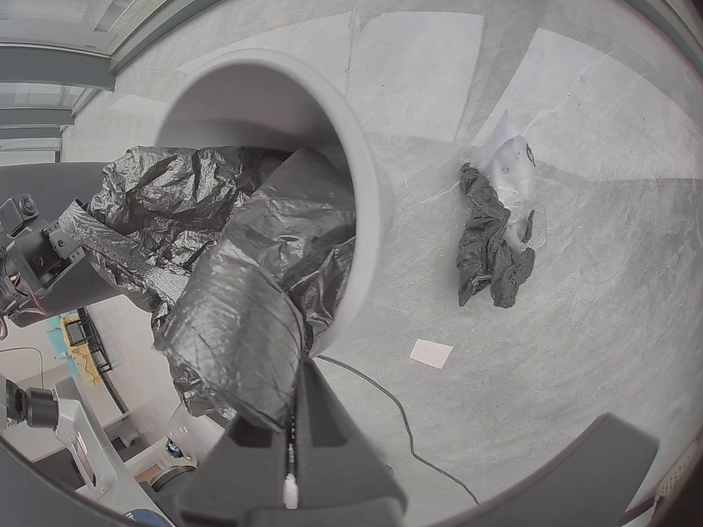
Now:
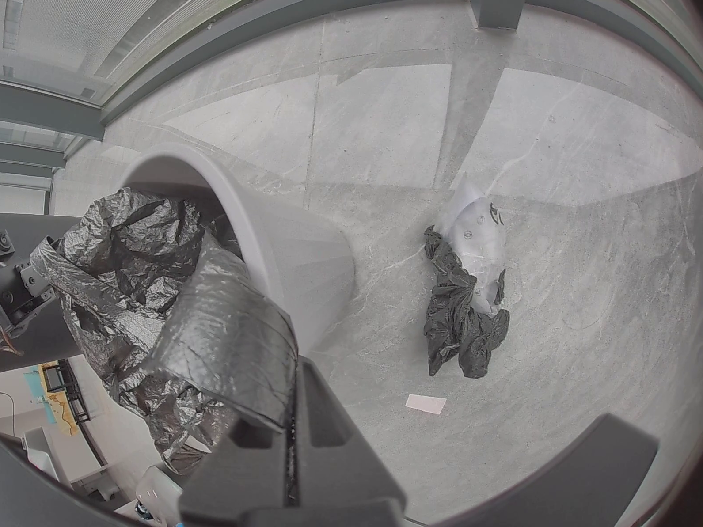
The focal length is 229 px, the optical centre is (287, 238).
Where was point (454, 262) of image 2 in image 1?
[490, 194]
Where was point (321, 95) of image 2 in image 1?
[357, 30]
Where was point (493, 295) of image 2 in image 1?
[523, 233]
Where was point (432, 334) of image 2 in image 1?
[465, 264]
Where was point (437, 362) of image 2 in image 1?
[468, 291]
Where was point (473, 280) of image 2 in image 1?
[508, 213]
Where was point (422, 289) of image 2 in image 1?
[454, 224]
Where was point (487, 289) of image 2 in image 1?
[518, 224]
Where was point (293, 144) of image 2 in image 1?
[328, 78]
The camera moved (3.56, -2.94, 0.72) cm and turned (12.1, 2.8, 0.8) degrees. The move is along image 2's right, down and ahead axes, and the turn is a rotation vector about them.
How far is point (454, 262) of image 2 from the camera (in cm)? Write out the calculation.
In image 1: (490, 194)
Lens distortion: too large to triangulate
Depth ≈ 19.2 cm
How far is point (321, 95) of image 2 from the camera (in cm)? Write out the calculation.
In image 1: (357, 30)
Lens distortion: too large to triangulate
Depth ≈ 33.6 cm
